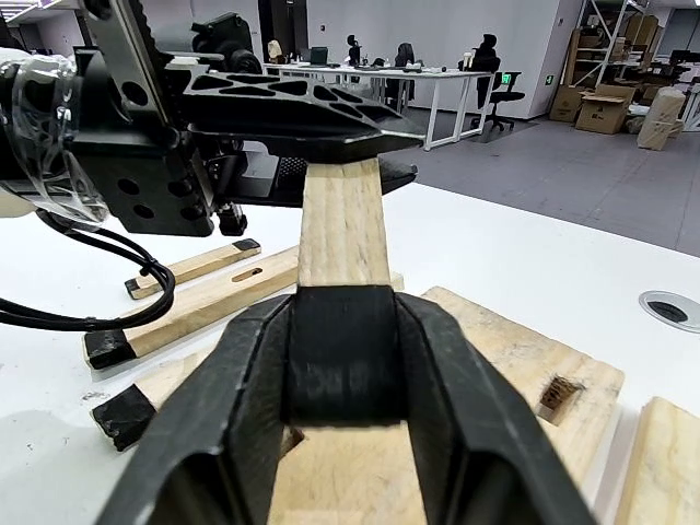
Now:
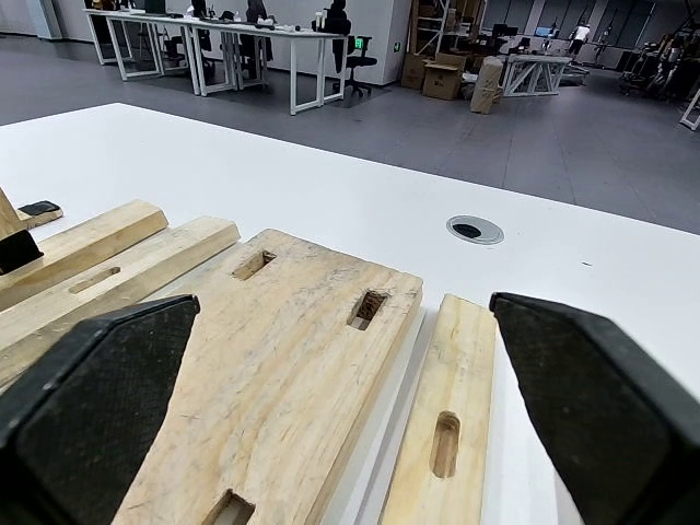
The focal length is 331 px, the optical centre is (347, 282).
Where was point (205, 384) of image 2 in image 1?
[395, 449]
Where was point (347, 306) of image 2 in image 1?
[533, 392]
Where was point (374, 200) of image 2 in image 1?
[542, 260]
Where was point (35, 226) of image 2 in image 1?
[242, 258]
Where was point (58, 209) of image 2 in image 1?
[259, 246]
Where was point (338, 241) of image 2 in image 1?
[504, 303]
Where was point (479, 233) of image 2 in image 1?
[685, 317]
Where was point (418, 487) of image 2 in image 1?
out of view
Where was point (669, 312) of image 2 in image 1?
out of view
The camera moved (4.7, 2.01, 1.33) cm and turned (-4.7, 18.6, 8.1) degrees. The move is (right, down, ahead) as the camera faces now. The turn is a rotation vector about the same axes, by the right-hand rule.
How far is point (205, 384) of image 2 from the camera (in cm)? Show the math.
In image 1: (395, 449)
Lens distortion: small
Without the rotation = (395, 449) rotated by (4.7, -18.6, -8.1) degrees = (308, 415)
Disparity in x = 308 − 205 = 103 px
Pixels from centre = 308 − 347 = -39 px
Depth = (focal length × move right − pixels from centre × move ahead) ÷ disparity = (331 × 4.7 − (-39) × 1.33) ÷ 103 = (1555.7 − (-51.87)) ÷ 103 = 1607.57 ÷ 103 = 15.6 cm
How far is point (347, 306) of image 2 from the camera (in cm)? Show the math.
In image 1: (533, 392)
Lens distortion: small
Without the rotation = (533, 392) rotated by (4.7, -18.6, -8.1) degrees = (417, 335)
Disparity in x = 417 − 347 = 70 px
Pixels from centre = 417 − 347 = 70 px
Depth = (focal length × move right − pixels from centre × move ahead) ÷ disparity = (331 × 4.7 − 70 × 1.33) ÷ 70 = (1555.7 − 93.1) ÷ 70 = 1462.6 ÷ 70 = 20.9 cm
